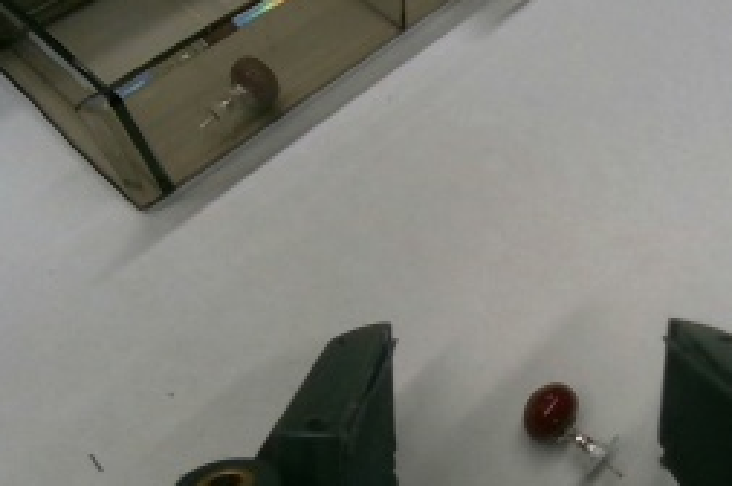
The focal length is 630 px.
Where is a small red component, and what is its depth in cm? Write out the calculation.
Pixel: (551, 412)
Opposite edges: (551, 383), (551, 441)
Apparent size = 441 − 383 = 58 px
Physical size ≈ 1.0 cm
Distance = focal length × physical size / apparent size = 630 × 1.0 / 58 = 10.9 cm
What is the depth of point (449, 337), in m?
0.13
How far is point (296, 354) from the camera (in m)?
0.12
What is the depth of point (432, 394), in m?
0.12
